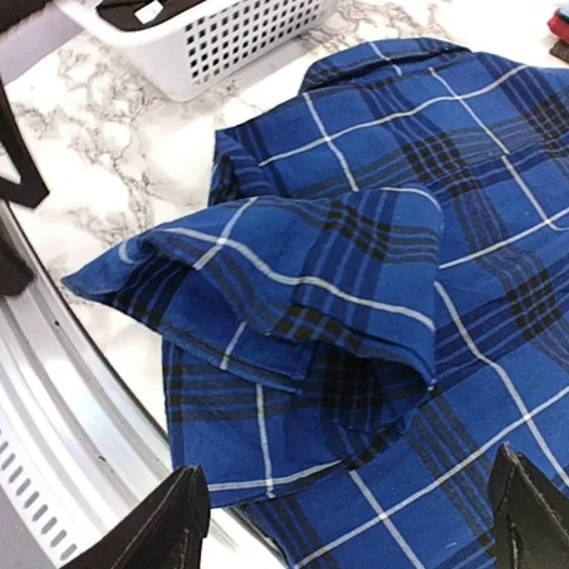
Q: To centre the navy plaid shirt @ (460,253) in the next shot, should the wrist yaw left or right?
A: Right
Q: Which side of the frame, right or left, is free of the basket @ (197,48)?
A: Right
